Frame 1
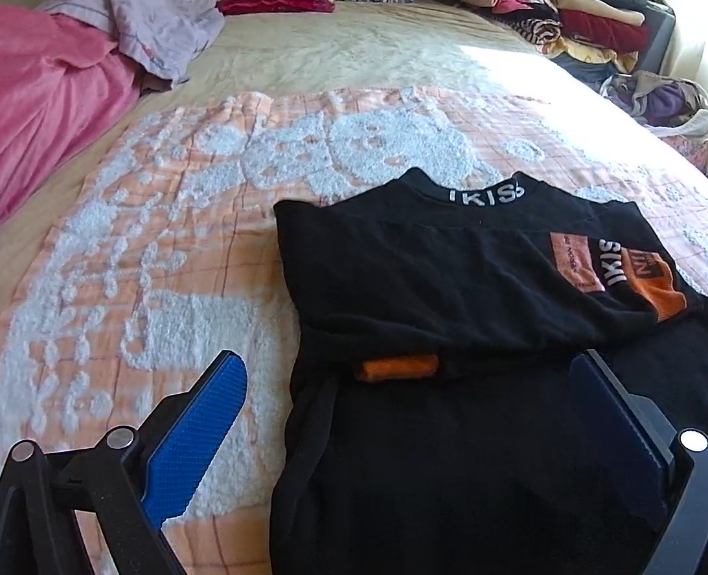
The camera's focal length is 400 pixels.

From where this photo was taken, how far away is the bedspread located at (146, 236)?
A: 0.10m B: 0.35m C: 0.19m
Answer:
B
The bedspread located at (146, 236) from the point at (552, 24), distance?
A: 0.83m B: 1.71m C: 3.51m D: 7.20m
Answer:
B
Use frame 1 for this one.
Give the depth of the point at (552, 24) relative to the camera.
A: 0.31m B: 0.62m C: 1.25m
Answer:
C
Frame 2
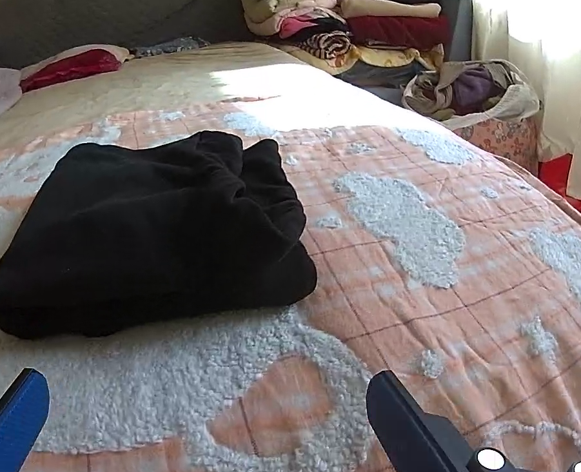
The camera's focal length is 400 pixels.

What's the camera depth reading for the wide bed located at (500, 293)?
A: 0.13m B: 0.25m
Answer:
B
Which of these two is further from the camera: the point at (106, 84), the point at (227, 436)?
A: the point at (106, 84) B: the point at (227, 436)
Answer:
A
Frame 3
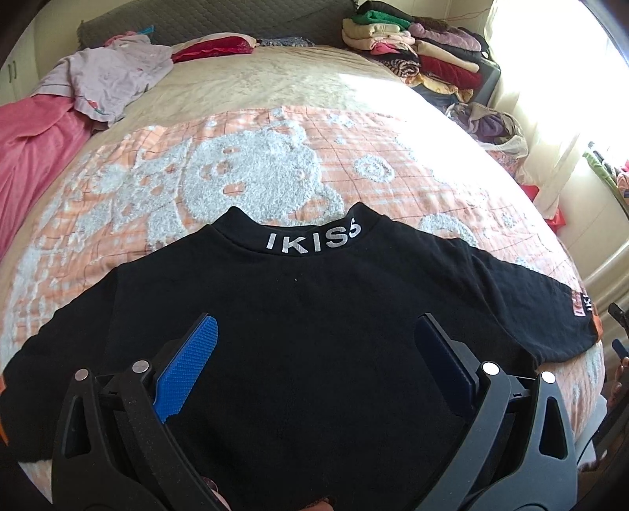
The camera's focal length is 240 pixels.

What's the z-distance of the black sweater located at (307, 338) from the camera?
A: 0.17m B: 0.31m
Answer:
A
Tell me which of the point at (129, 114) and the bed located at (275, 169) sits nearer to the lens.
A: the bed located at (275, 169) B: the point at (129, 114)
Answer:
A
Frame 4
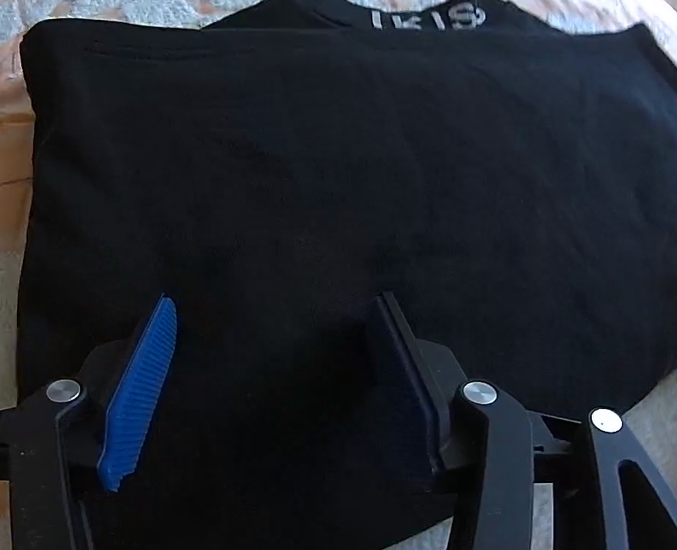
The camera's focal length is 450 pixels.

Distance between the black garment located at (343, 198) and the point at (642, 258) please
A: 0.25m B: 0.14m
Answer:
B
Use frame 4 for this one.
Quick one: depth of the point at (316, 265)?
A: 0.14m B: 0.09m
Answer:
A
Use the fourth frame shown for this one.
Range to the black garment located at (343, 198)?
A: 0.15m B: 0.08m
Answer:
A
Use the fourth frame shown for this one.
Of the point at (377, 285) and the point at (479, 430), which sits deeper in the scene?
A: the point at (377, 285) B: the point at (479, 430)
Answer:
A
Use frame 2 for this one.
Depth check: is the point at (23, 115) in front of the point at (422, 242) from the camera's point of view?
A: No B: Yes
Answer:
A
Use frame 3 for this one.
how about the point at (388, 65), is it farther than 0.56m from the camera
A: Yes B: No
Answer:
A
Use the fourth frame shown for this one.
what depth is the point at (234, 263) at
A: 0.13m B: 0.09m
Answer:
A
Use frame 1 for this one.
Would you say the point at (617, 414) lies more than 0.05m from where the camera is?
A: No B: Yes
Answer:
B
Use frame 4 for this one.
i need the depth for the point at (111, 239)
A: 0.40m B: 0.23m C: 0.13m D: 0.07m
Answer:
C
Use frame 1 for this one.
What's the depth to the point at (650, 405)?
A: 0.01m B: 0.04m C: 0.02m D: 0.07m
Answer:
D
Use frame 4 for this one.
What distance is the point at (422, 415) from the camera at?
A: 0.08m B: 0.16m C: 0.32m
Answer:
A
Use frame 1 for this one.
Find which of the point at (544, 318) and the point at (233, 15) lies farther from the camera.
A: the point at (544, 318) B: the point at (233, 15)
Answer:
B
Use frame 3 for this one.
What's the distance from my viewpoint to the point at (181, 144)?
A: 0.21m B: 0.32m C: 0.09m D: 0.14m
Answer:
B
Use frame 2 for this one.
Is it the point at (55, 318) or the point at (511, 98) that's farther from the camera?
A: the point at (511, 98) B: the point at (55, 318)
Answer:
A
